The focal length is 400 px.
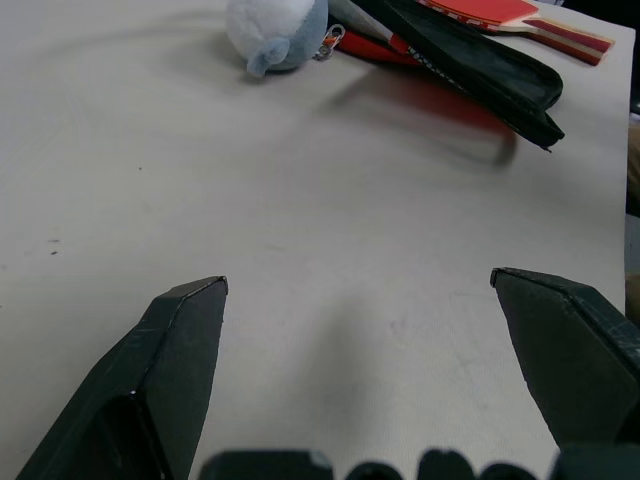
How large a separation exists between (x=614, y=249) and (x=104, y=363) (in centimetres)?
24.7

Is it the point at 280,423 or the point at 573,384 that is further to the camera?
the point at 280,423

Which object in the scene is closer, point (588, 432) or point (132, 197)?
point (588, 432)

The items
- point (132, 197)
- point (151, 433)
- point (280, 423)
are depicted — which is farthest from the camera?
point (132, 197)

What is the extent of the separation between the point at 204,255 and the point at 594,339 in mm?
137

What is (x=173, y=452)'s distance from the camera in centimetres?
6.6

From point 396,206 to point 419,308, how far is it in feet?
0.202

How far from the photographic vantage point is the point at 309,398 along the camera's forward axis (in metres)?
0.132

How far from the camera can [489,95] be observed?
211 millimetres

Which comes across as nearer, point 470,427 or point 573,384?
point 573,384

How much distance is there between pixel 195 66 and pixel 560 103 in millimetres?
307

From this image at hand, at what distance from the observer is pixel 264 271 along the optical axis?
6.47 inches

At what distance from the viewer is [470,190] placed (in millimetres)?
228

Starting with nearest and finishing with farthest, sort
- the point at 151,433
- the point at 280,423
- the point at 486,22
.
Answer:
the point at 151,433, the point at 280,423, the point at 486,22

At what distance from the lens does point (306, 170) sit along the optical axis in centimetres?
21.4

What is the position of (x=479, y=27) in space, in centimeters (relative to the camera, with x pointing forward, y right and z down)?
(41.0, 16.7, -22.4)

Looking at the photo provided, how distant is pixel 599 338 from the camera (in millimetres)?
65

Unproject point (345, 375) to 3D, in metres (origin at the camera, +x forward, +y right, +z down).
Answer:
(0.141, 0.009, 0.048)

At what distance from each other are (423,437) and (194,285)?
93mm

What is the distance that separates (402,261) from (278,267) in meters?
0.057

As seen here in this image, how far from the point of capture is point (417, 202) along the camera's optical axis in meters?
0.213

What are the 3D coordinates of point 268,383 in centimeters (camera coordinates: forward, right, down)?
(13.3, -1.7, 4.8)

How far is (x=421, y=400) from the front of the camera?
140mm
